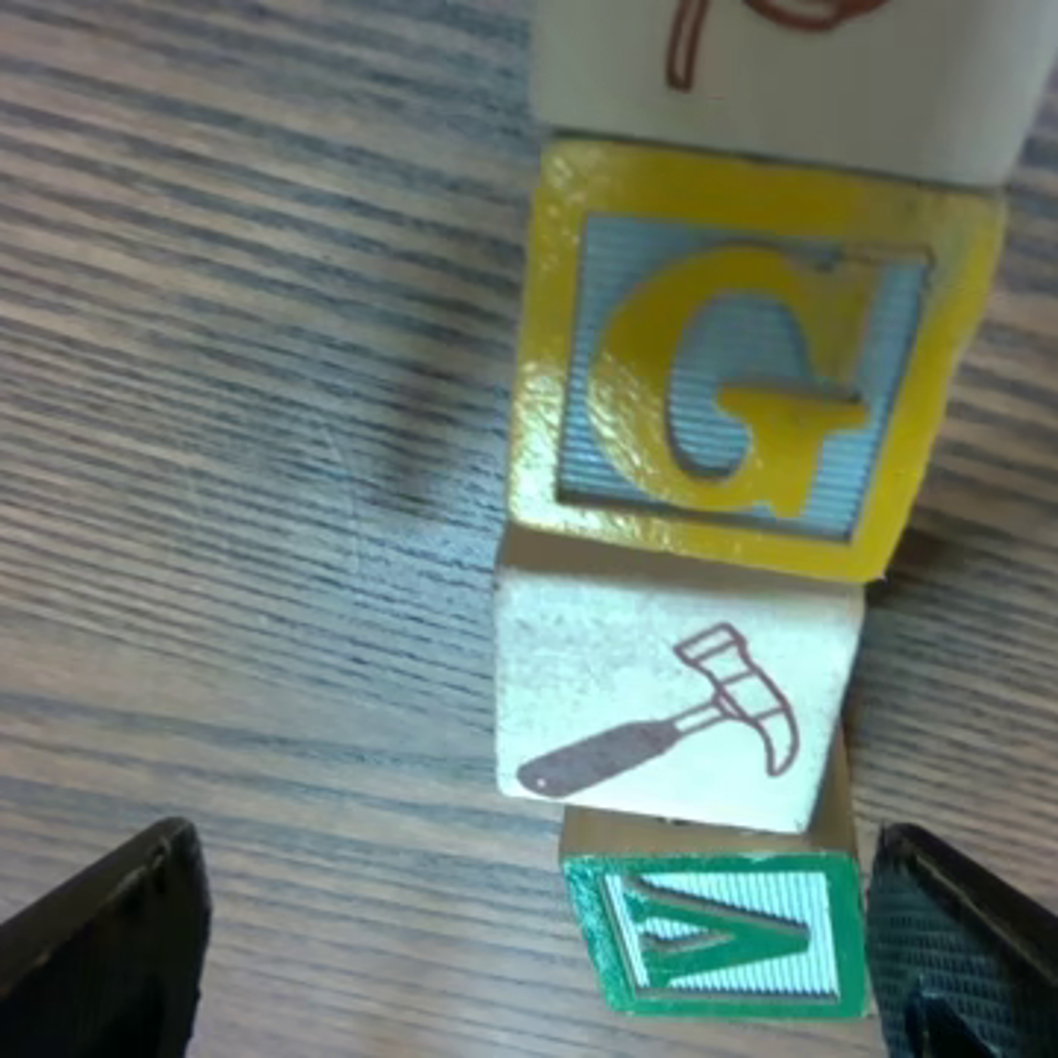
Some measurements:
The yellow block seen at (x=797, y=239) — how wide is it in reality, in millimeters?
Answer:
28 millimeters
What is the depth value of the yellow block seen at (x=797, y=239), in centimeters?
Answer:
5.8 centimeters
